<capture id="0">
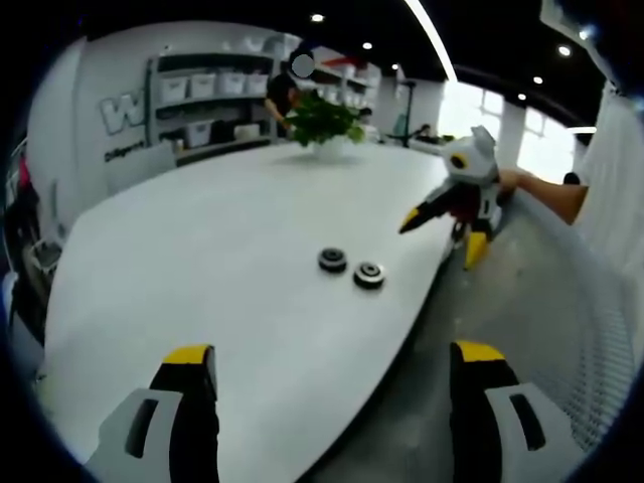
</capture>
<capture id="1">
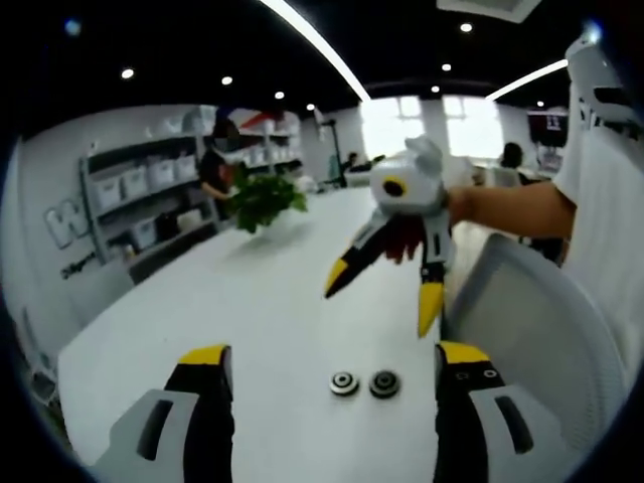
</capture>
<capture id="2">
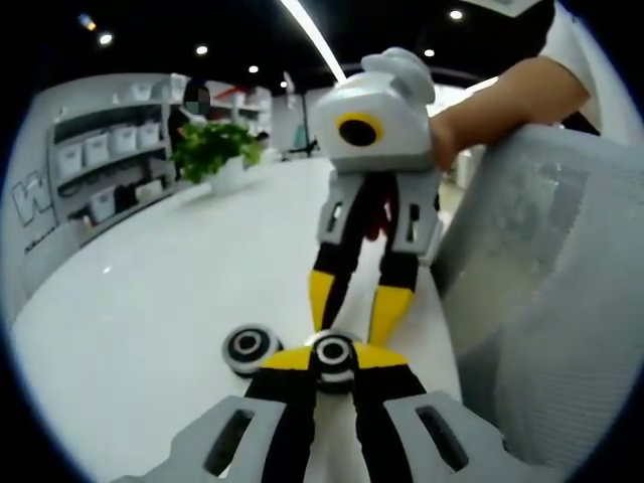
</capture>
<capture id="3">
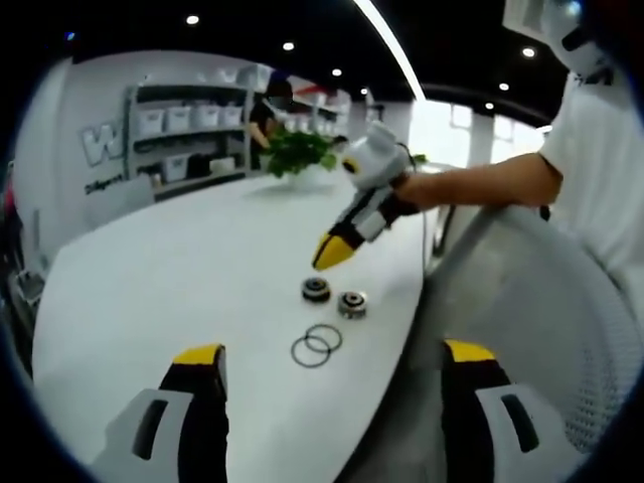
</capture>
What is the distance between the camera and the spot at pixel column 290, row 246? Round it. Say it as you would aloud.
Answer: Forty-six centimetres.
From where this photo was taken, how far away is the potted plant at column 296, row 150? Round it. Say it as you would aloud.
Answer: Eighty-two centimetres.
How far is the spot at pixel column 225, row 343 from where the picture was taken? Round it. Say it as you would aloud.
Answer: Twenty-two centimetres.
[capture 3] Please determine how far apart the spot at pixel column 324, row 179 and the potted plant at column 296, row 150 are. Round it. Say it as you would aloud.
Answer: Forty-seven centimetres.
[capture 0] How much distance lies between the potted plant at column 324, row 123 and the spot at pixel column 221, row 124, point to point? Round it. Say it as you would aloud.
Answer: One hundred eighty-one centimetres.
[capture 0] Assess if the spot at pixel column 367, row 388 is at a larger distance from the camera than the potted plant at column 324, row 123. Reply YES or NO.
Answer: NO.
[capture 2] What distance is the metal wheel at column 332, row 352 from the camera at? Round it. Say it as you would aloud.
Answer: Twelve centimetres.
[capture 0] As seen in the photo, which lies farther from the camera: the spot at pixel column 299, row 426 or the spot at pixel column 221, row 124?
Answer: The spot at pixel column 221, row 124.
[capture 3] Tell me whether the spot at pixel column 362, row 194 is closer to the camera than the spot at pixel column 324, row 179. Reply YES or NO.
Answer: YES.
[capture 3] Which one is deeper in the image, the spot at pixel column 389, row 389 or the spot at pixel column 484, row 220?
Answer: The spot at pixel column 484, row 220.
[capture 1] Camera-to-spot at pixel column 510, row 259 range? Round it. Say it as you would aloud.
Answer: Twenty-two centimetres.
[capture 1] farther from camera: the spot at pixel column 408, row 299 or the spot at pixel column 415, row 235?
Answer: The spot at pixel column 408, row 299.
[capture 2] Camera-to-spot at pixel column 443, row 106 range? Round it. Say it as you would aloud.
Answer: Three hundred sixty-five centimetres.
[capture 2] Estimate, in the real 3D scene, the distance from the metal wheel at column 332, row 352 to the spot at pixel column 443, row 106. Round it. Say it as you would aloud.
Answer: Five hundred fifty-six centimetres.
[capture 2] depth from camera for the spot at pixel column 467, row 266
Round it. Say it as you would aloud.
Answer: Eighteen centimetres.
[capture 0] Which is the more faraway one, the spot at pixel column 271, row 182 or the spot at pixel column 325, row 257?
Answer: The spot at pixel column 271, row 182.
